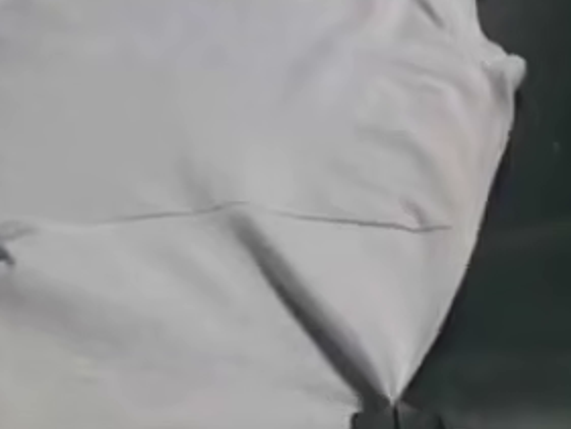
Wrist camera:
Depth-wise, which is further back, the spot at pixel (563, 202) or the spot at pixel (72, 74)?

The spot at pixel (72, 74)

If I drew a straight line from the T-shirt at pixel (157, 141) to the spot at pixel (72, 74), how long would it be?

8.4 centimeters

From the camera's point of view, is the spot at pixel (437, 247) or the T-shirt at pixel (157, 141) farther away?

The T-shirt at pixel (157, 141)

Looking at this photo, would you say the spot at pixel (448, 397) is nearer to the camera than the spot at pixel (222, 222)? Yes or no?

Yes

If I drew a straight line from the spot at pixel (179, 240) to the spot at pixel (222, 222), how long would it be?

2.1 centimeters

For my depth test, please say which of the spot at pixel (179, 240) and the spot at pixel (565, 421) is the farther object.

The spot at pixel (179, 240)

